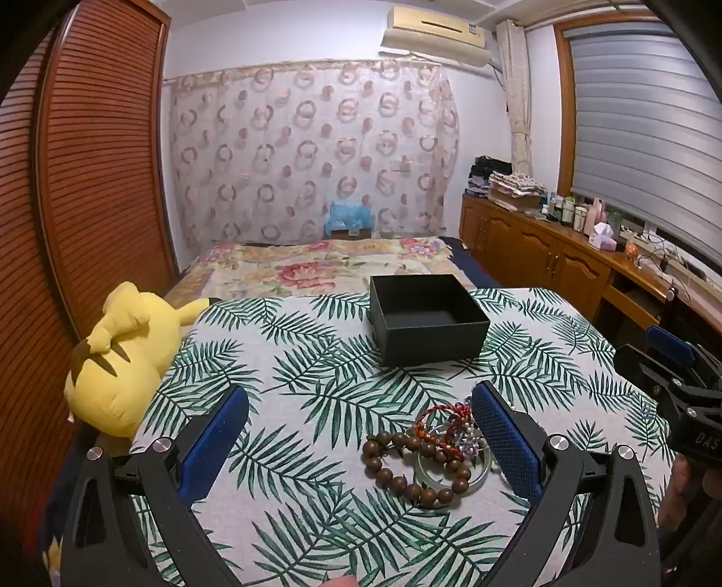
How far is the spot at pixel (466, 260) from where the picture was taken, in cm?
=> 140.0
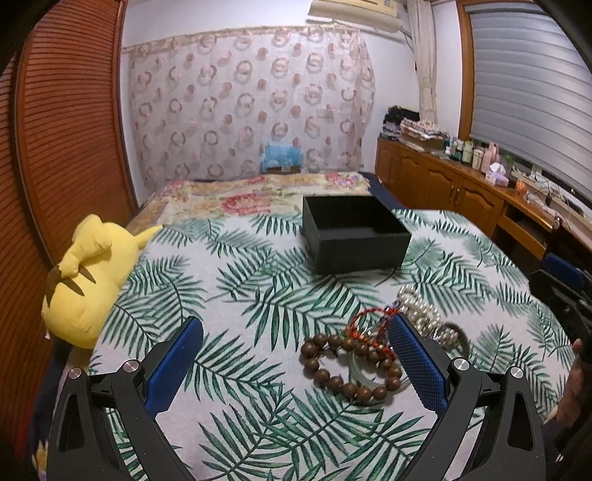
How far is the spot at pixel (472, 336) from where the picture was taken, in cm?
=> 20.0
